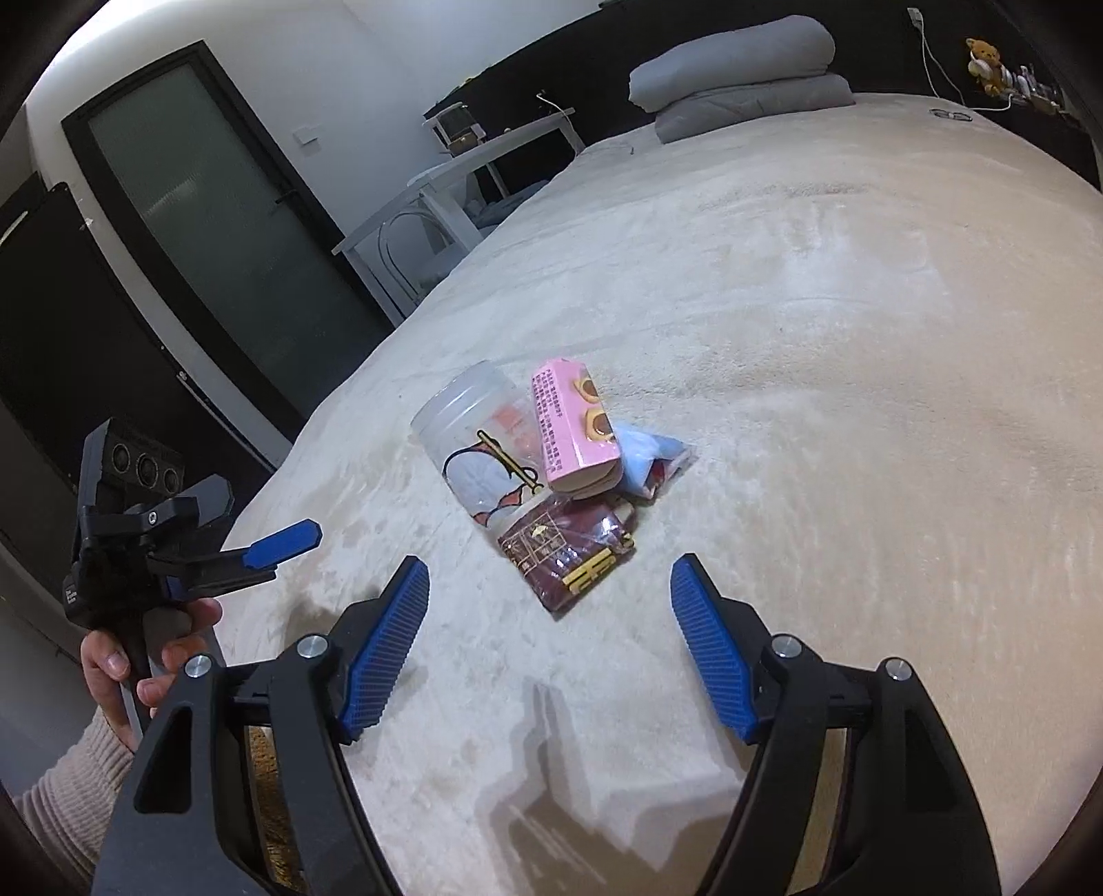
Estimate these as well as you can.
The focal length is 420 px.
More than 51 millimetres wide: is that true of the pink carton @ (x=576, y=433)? no
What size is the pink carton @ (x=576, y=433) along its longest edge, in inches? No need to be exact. About 3 inches.
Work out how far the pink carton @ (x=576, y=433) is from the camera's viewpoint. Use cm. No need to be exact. Depth: 19 centimetres.
